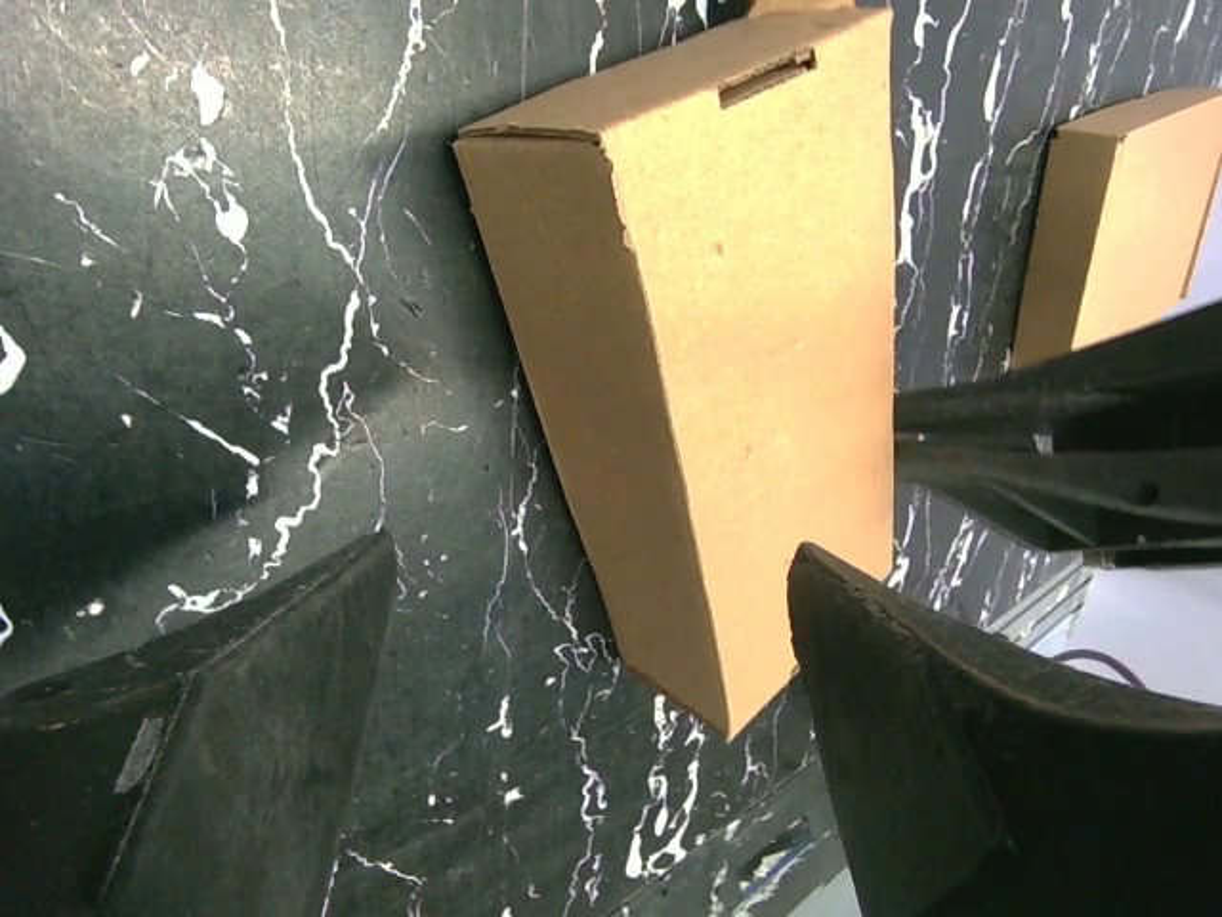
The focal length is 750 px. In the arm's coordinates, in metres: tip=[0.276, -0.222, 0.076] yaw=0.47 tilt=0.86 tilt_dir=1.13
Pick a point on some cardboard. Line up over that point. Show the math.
Cardboard: at (684, 214)
Spot straight below the gripper: (431, 470)
Offset right in the image ≈ 0.031 m
Offset up in the image ≈ 0.064 m
Image right, in the arm's axes = (cos(yaw), sin(yaw)) = (cos(0.47), sin(0.47)) = (0.892, 0.453)
Image up, in the arm's axes = (-sin(yaw), cos(yaw)) = (-0.453, 0.892)
Move = offset right × image right + offset up × image up = 0.031 × (0.892, 0.453) + 0.064 × (-0.453, 0.892) = (-0.001, 0.071) m
Goal = tip + move = (0.276, -0.222) + (-0.001, 0.071) = (0.275, -0.151) m
Length of the move = √((-0.001)² + 0.071²) = 0.071 m
Lined up to begin with (within 0.02 m)? 0.071 ≥ 0.02, so no
